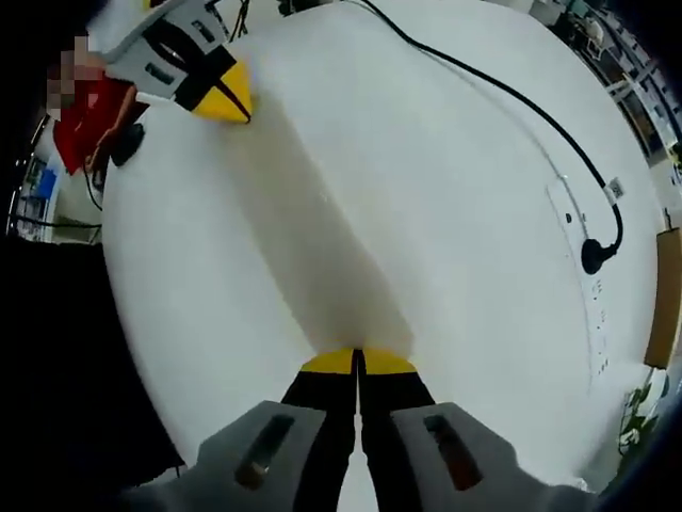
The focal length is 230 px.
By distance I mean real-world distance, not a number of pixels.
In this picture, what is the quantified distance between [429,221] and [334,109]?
0.129m

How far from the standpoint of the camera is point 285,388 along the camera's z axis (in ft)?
0.486

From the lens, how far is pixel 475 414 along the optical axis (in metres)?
0.133

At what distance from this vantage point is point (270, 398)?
148mm

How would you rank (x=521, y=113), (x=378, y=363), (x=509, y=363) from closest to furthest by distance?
(x=378, y=363) → (x=509, y=363) → (x=521, y=113)

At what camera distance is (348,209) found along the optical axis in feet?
0.530

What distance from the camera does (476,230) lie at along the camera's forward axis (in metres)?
0.153

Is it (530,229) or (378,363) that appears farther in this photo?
(530,229)

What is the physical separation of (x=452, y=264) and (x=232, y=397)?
0.218 m

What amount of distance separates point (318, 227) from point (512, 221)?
15.6cm

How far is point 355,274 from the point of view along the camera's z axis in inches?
6.12

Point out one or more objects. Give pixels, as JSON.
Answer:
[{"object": "plug", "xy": [591, 255]}, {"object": "flush socket strip", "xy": [570, 219]}, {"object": "cable", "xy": [516, 95]}]

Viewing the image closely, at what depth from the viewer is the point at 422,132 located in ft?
0.544

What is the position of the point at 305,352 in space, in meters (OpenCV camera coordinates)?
(-0.035, 0.075, 0.150)

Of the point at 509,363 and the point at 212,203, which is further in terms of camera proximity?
the point at 212,203

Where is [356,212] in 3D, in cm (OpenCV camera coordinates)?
(0.2, -2.6, 16.1)

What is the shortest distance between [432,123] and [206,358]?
0.292 m

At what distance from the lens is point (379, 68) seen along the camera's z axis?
0.179m
